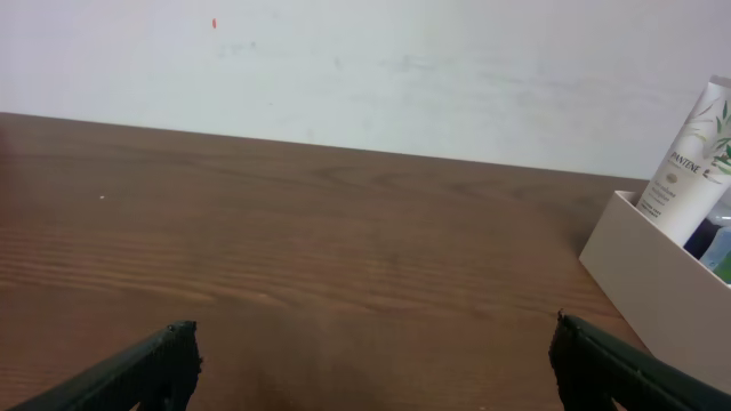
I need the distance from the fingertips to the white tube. 352 mm
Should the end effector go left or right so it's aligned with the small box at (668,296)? right
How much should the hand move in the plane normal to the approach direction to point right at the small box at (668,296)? 249 mm to the right and 128 mm down
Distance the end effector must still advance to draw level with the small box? 170 mm
